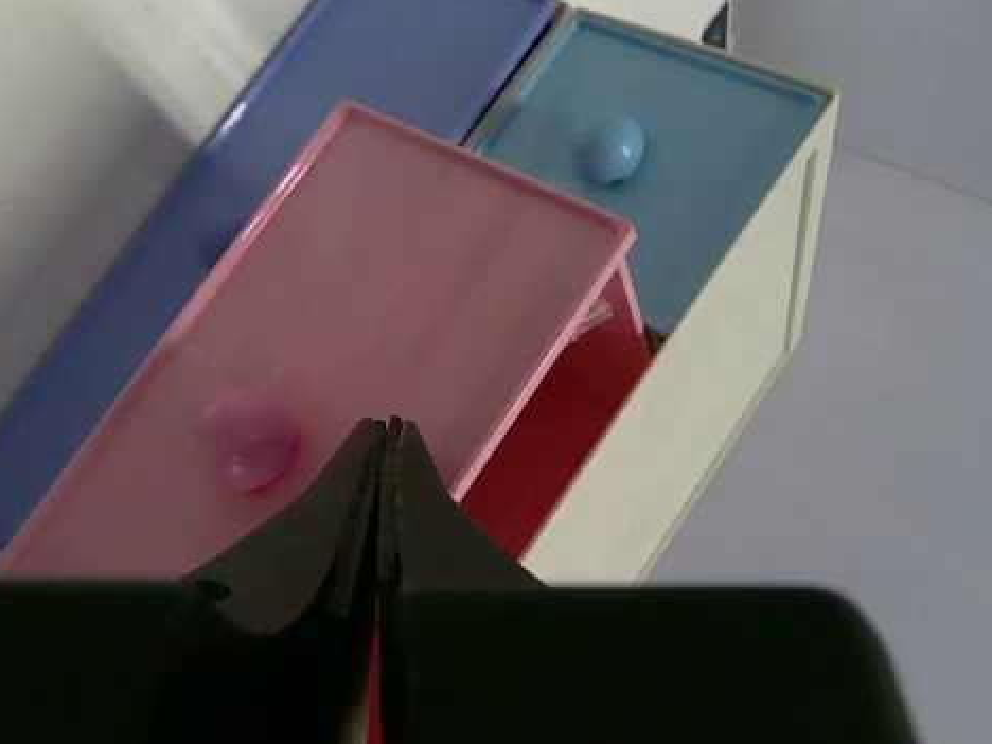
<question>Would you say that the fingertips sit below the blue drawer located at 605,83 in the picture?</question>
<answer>Yes.</answer>
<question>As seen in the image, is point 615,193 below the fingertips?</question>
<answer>No.</answer>
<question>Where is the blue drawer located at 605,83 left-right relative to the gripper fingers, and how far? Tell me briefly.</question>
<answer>Probably 58 millimetres to the right.</answer>
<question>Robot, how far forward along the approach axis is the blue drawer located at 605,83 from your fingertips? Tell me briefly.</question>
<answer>About 125 millimetres along the axis.</answer>
